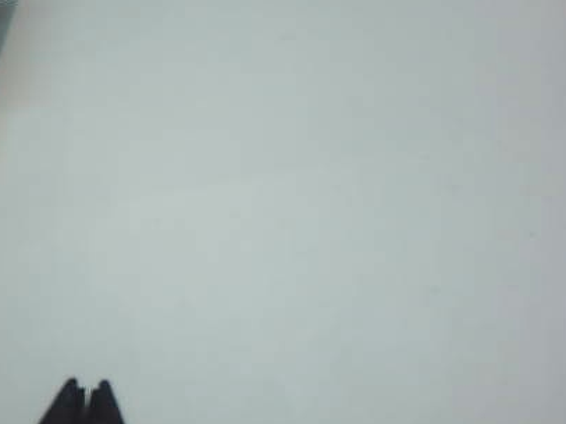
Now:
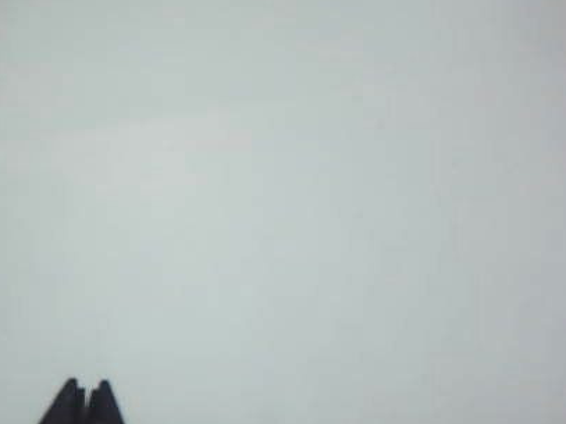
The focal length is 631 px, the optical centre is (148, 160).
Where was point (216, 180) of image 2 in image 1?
[283, 250]
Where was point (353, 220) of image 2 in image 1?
[427, 297]
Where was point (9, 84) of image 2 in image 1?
[74, 144]
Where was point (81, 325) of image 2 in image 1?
[158, 409]
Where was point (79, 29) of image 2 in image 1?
[139, 84]
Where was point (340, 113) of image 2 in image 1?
[407, 176]
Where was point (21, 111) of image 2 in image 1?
[87, 174]
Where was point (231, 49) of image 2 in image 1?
[292, 104]
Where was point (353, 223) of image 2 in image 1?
[427, 300]
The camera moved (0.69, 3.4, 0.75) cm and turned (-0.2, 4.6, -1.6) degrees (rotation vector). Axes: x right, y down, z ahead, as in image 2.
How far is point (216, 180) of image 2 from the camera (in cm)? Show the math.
Same point in image 1: (283, 250)
Lens distortion: small
With the camera's turn undone = (283, 250) rotated by (0.2, -4.6, 1.6) degrees = (228, 250)
Disparity in y = 250 - 180 = 70 px
Pixels from centre = 250 - 160 = 90 px
Depth = (focal length * move down - pixels from centre * move ahead) / disparity = (631 * 3.4 - 90 * 0.75) / 70 = (2145.4 - 67.5) / 70 = 2077.9 / 70 = 29.7 cm
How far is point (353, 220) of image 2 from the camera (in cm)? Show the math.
Same point in image 1: (427, 297)
Lens distortion: small
With the camera's turn undone = (427, 297) rotated by (0.2, -4.6, 1.6) degrees = (364, 297)
Disparity in y = 297 - 220 = 77 px
Pixels from centre = 297 - 160 = 137 px
Depth = (focal length * move down - pixels from centre * move ahead) / disparity = (631 * 3.4 - 137 * 0.75) / 77 = (2145.4 - 102.75) / 77 = 2042.65 / 77 = 26.5 cm
